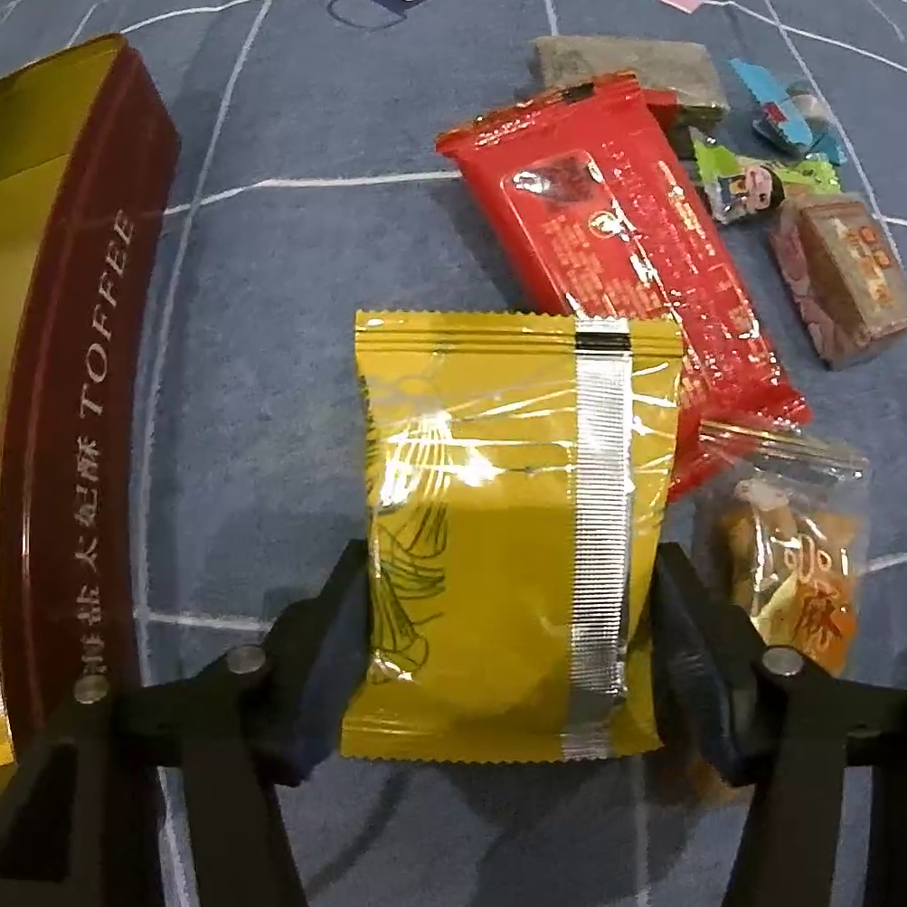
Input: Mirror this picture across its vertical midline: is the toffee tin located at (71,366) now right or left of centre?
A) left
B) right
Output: B) right
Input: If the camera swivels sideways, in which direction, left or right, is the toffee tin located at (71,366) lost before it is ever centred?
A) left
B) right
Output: B) right
